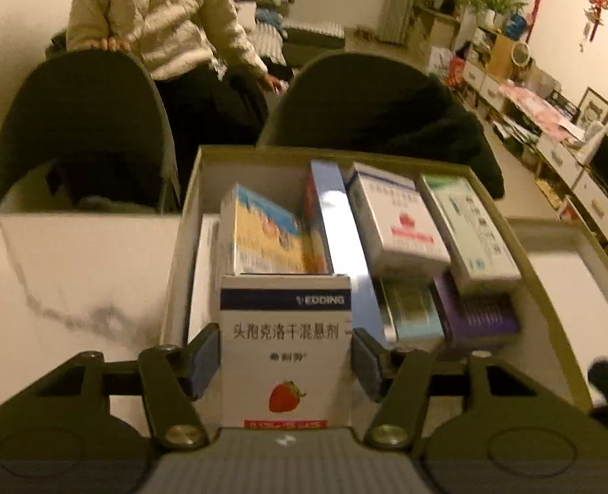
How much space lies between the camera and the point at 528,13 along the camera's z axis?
204.3 centimetres

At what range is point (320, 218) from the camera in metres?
0.23

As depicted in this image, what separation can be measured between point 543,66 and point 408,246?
302.7 cm

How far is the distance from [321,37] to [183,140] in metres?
2.19

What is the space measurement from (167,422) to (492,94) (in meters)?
3.20

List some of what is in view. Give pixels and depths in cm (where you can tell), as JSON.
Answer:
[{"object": "storage box", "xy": [190, 223]}, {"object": "strawberry-marked box", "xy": [285, 355], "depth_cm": 12.4}]

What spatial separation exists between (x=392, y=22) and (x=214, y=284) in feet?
15.36

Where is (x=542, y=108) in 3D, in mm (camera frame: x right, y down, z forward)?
(1767, -1023, 2007)

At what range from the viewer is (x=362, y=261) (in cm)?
20.2

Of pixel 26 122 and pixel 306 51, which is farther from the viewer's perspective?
pixel 306 51

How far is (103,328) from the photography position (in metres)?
0.25

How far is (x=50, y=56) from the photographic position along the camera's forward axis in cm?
77.0

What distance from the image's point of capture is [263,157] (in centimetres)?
26.1

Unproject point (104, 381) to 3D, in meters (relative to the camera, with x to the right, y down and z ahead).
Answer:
(-0.051, 0.035, 0.076)

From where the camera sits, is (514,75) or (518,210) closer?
(518,210)

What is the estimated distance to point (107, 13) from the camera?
2.235ft

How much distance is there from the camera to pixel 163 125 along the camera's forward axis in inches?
22.76

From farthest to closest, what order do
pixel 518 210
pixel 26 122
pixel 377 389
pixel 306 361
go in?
1. pixel 518 210
2. pixel 26 122
3. pixel 306 361
4. pixel 377 389
